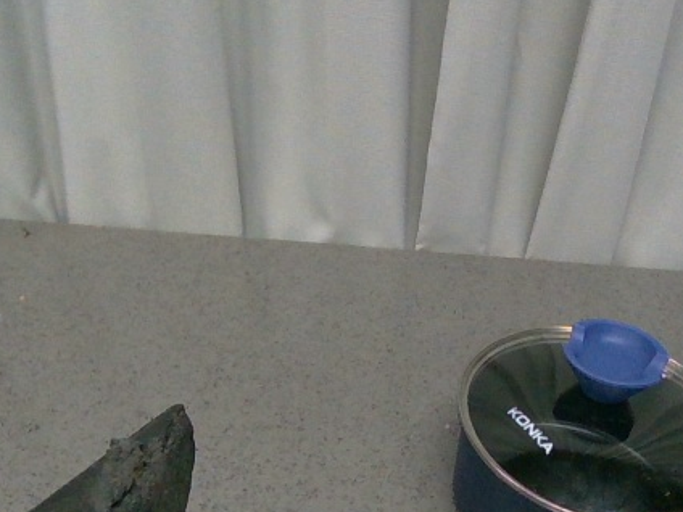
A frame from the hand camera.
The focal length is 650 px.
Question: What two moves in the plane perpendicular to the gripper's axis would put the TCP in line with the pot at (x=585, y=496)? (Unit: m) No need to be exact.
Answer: 0.09 m right, 0.18 m down

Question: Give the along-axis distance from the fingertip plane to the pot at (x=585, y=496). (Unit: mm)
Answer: 163 mm

